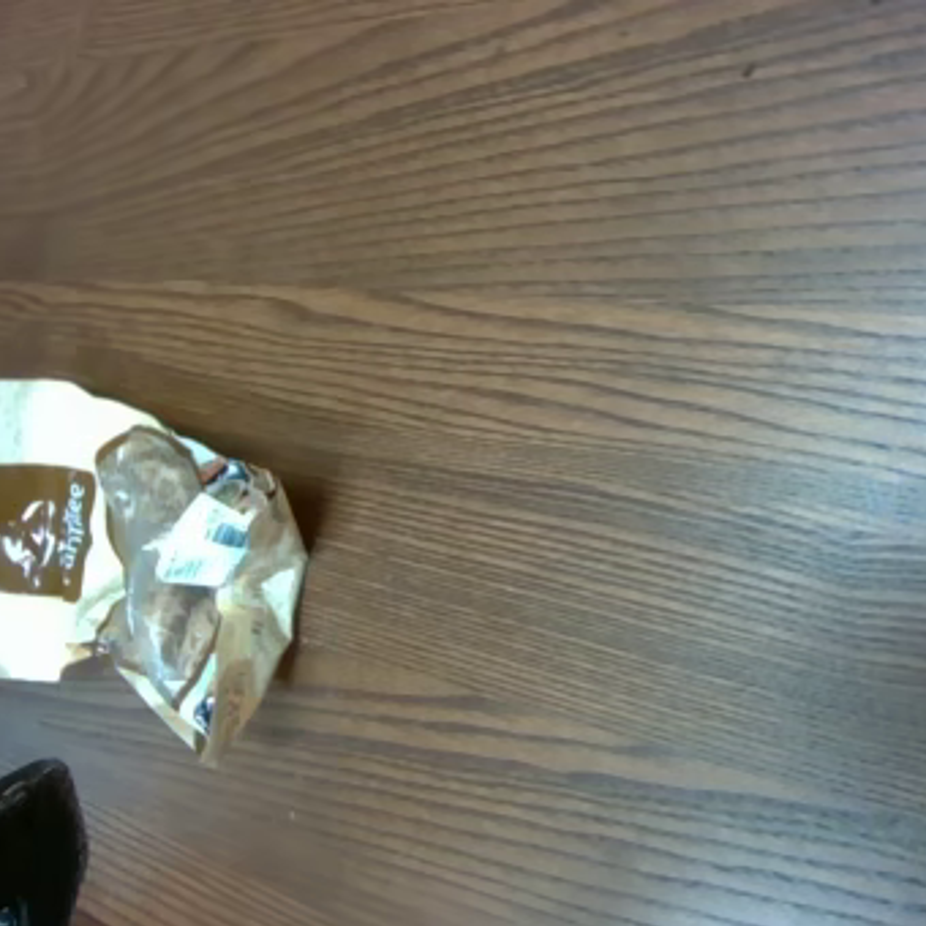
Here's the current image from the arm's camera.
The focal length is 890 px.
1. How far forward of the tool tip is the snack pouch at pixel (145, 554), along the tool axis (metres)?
The snack pouch at pixel (145, 554) is 0.270 m ahead.
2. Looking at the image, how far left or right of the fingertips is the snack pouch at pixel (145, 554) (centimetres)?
16.1 cm left, approximately.
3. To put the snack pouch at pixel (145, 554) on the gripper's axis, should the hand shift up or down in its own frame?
For pointing at the snack pouch at pixel (145, 554), the required vertical shift in the gripper frame is down.
